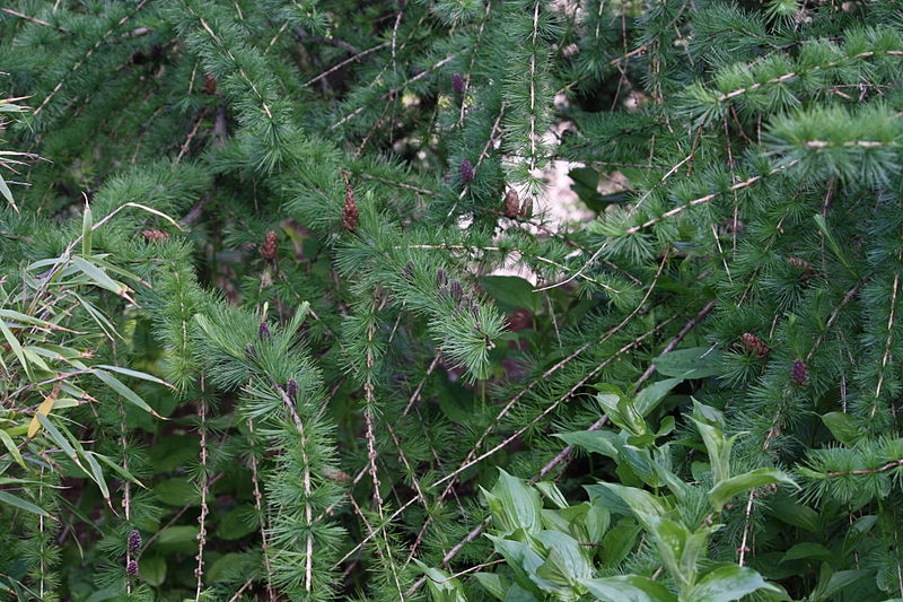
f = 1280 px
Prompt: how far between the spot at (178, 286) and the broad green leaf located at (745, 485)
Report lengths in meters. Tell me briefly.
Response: Just about 0.484 metres.

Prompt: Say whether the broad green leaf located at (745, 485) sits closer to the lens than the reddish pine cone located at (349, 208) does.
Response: yes

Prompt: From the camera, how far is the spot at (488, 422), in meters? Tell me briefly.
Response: Looks like 1.092 metres.

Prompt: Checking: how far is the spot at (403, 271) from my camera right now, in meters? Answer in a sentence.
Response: The camera is 0.999 metres from the spot at (403, 271).

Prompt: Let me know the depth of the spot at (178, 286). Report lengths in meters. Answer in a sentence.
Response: The camera is 1.035 metres from the spot at (178, 286).

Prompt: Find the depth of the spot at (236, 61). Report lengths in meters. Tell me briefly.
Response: Estimated at 1.147 metres.

